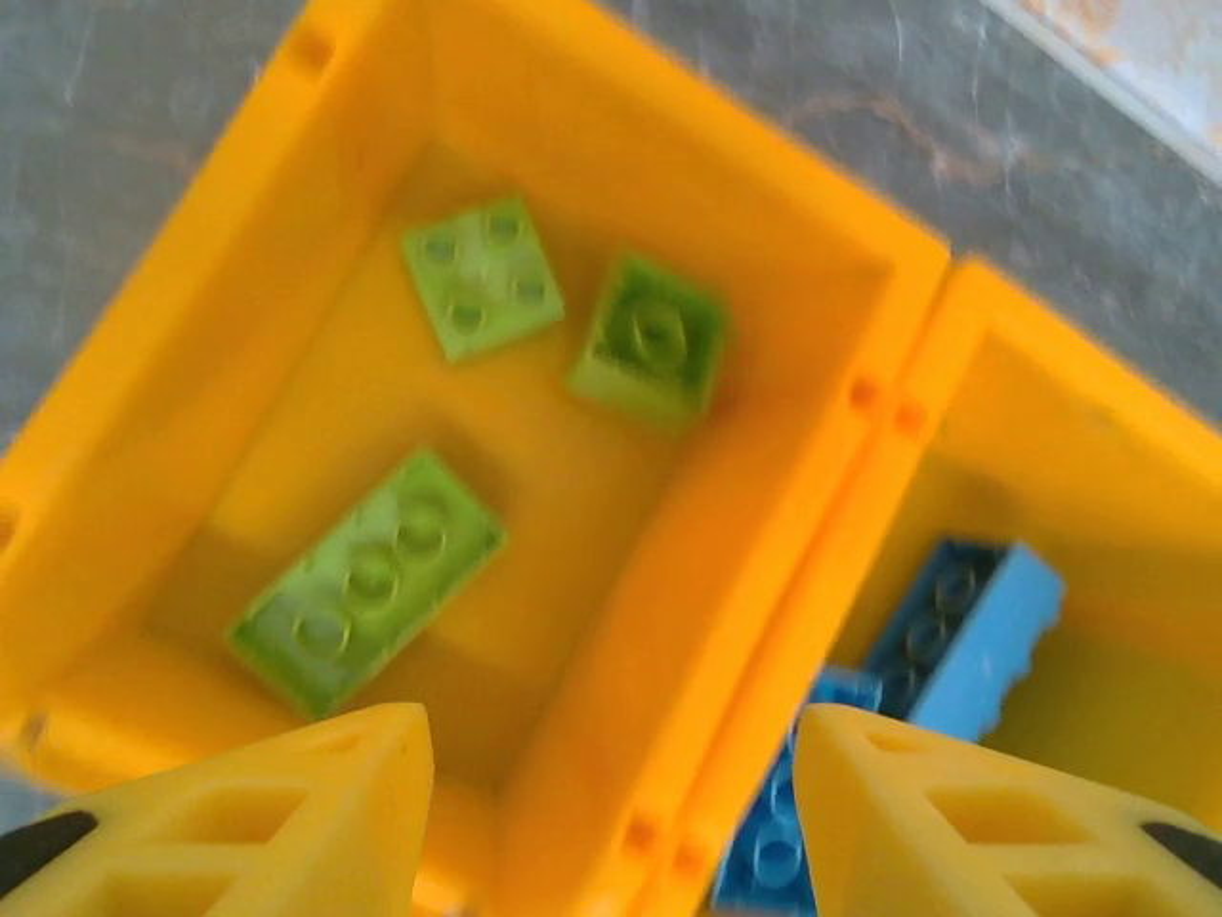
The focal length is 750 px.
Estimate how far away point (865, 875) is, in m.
0.07
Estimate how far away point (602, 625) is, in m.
0.20
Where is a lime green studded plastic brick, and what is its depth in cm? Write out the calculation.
Position in the image: (379, 577)
Opposite edges: (267, 683), (469, 493)
Size in pixels = √((469 - 267)² + (683 - 493)²) = 277 px
Actual size ≈ 6.6 cm
Depth = focal length · actual size / size in pixels = 750 · 6.6 / 277 = 17.9 cm
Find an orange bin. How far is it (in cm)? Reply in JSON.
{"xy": [260, 373], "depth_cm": 16.3}
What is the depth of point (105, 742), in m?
0.14
